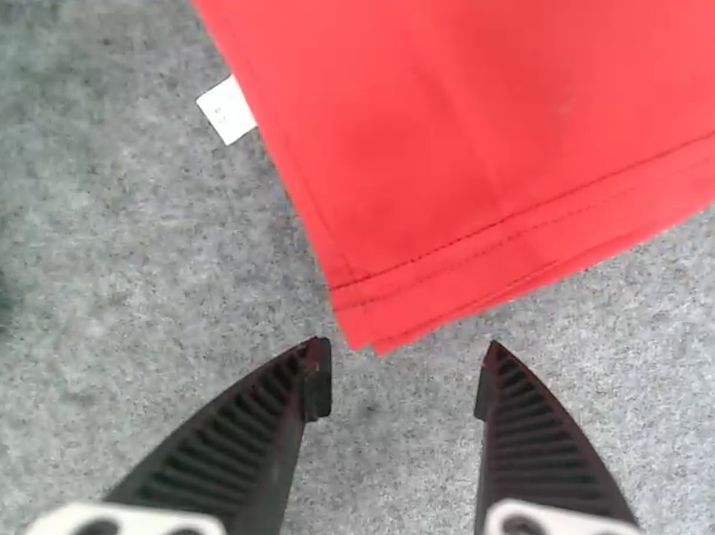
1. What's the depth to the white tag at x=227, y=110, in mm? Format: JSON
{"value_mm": 140}
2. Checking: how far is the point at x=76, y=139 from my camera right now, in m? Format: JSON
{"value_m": 0.161}
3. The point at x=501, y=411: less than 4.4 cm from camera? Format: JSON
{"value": false}
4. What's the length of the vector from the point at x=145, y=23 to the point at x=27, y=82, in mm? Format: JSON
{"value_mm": 40}
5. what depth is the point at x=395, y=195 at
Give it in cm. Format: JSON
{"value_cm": 14.1}
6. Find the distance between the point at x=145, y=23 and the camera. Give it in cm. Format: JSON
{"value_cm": 15.4}
